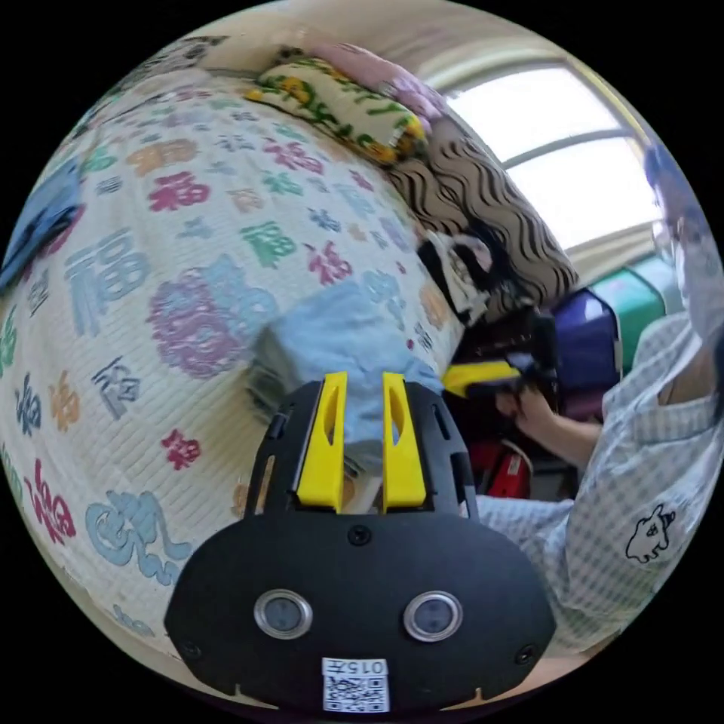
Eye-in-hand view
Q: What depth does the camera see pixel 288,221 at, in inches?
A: 13.0
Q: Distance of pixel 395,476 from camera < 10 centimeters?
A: Yep
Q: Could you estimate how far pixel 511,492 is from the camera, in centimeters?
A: 66.4
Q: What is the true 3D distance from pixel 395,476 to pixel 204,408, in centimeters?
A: 23.9
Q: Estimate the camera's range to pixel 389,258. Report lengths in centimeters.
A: 53.4
